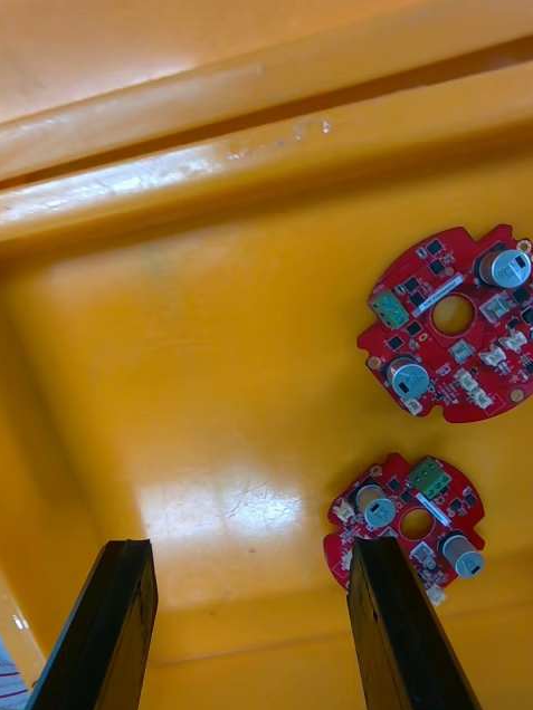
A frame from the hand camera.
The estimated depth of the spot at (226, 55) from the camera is 17.6 centimeters.
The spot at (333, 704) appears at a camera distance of 25.2 centimeters.
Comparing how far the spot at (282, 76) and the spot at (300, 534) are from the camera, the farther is the spot at (300, 534).
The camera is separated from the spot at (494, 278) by 18.5 centimeters.
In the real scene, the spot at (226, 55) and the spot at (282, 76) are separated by 7.2 centimeters, point to point.
